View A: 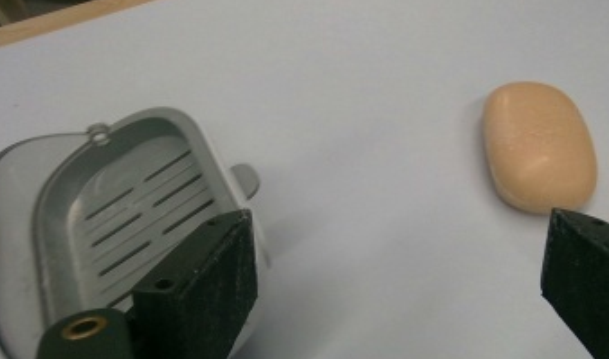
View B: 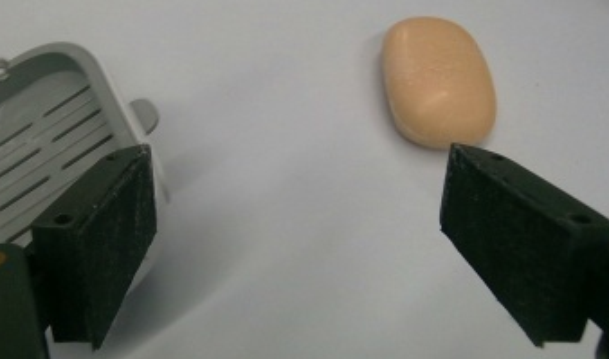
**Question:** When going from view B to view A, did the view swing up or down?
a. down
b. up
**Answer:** b

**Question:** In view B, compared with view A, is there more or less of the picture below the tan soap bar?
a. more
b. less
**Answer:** a

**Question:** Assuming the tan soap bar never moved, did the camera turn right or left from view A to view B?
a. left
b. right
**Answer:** b

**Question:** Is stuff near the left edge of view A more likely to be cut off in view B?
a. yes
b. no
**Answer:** a

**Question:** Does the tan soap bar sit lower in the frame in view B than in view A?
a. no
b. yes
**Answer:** a

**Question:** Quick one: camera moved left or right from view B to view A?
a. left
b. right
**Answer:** a

